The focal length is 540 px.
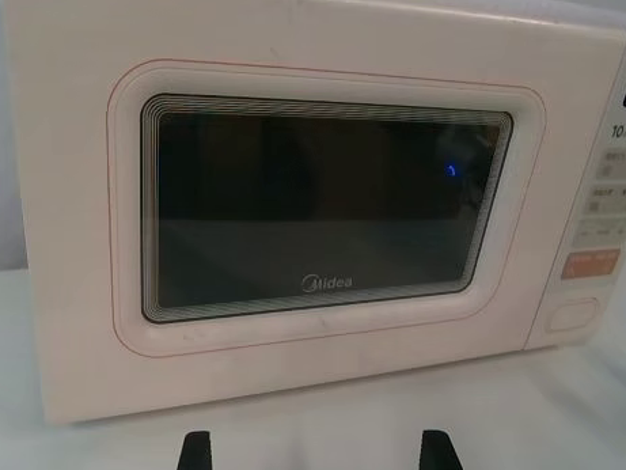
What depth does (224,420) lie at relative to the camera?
1.075ft

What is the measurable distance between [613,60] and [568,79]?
0.118 ft

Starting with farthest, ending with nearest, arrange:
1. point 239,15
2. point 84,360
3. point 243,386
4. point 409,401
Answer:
1. point 409,401
2. point 243,386
3. point 84,360
4. point 239,15

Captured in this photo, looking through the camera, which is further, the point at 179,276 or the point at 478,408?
the point at 478,408

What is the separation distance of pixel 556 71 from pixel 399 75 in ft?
0.36

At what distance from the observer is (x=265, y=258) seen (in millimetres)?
310

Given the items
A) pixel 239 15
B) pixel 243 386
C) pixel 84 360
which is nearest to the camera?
pixel 239 15

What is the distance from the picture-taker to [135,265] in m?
0.27

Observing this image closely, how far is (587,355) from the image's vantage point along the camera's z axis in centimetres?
46.4

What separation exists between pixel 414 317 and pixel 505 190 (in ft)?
0.34

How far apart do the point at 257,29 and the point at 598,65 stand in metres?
0.23

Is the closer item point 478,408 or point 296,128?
point 296,128

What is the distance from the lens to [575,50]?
337 millimetres

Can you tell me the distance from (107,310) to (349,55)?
0.18 meters

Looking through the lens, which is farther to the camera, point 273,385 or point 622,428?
point 622,428

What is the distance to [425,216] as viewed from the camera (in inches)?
13.76

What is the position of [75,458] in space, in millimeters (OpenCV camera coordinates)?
(-133, 125, 287)

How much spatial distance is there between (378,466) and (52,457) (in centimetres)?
18.5

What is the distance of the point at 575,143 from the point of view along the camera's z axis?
1.201 ft

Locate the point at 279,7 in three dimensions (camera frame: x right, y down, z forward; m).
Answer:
(-0.016, -0.104, 0.252)

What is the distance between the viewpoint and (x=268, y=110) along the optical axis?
0.27m

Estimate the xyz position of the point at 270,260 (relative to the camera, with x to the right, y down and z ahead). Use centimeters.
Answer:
(-2.5, 1.5, 31.1)

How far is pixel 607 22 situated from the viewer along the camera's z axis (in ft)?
1.17
